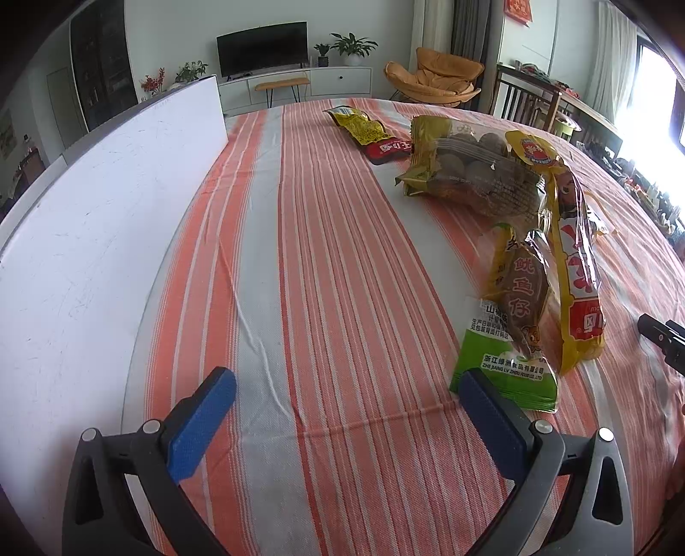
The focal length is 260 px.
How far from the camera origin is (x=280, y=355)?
0.12 m

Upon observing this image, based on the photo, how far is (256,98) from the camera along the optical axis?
1.89 m

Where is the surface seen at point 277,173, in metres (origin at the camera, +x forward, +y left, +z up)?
(0.222, 0.064, 0.113)

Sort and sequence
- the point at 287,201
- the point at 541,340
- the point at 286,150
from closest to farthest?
1. the point at 541,340
2. the point at 287,201
3. the point at 286,150

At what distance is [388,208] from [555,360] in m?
0.15

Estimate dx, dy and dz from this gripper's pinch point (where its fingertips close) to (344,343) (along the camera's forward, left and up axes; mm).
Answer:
(-5, 0, 11)

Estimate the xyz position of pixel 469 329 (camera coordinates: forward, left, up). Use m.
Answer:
(0.122, -0.062, -0.017)

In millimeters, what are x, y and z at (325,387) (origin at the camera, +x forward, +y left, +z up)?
(112, 9, -41)

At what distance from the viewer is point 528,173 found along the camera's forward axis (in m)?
0.14

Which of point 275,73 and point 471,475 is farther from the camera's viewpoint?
point 275,73

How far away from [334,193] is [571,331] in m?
0.19

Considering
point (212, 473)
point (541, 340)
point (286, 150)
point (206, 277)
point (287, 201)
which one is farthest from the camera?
point (286, 150)

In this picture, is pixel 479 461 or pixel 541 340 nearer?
pixel 479 461

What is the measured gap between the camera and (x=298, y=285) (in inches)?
5.70

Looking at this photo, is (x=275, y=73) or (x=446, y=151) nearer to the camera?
(x=446, y=151)

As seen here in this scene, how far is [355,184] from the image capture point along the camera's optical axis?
20.9 centimetres

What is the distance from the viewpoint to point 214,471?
0.280ft

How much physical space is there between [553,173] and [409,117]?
307 mm

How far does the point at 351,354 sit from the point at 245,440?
6.3cm

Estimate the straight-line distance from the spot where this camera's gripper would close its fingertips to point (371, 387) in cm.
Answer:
2.3

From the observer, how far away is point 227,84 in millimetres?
1697

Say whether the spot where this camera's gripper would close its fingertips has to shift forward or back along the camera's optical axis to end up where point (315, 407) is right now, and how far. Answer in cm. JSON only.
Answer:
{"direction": "back", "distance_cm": 2.4}

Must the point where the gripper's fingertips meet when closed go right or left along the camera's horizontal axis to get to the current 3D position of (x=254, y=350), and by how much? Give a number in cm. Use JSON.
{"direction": "left", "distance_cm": 4.4}

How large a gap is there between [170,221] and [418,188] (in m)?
0.19

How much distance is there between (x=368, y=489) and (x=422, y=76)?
7.991 ft

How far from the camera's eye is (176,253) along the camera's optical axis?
16.2cm

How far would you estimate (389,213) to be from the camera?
0.18 meters
